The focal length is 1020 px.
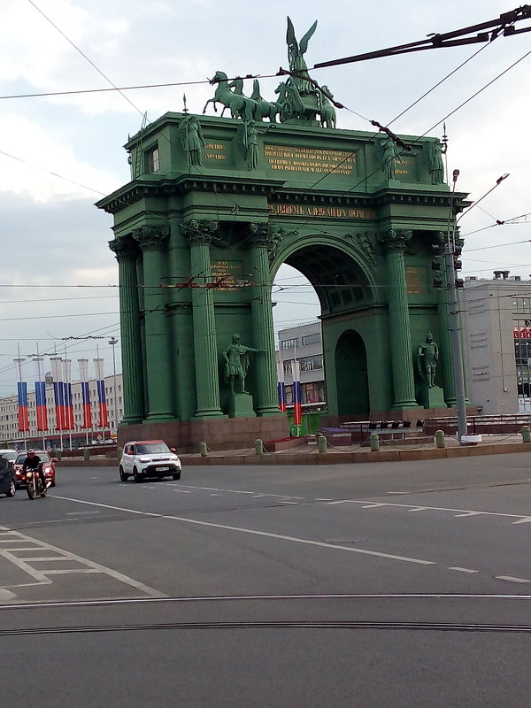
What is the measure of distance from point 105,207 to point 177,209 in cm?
549

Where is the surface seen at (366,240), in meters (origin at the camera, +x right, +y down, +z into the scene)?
(5.55, -6.23, 55.94)

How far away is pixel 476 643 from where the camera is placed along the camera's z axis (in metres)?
7.32

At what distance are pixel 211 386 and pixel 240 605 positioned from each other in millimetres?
41063

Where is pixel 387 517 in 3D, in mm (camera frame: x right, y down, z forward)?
(2084, 2796, 17484)

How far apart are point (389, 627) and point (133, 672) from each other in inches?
88.6

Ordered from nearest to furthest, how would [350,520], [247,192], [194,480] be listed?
[350,520] < [194,480] < [247,192]

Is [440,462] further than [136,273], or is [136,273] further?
[136,273]

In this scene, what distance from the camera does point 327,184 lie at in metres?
54.8

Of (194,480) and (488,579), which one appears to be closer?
(488,579)

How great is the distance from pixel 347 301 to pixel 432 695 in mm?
52909

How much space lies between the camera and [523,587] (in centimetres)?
984

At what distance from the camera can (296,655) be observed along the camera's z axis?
7215 millimetres

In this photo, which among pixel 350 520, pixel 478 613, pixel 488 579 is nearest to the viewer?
pixel 478 613

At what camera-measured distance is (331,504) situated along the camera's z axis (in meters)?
20.8

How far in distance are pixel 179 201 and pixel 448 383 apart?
60.4 ft

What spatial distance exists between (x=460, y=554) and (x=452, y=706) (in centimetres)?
684

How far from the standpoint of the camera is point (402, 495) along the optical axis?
2216 centimetres

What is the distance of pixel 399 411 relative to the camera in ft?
181

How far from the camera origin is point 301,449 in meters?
48.1

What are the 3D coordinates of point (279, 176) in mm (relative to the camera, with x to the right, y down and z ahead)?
(721, -9331, 53688)

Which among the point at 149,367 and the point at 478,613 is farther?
the point at 149,367

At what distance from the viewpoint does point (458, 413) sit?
132 feet
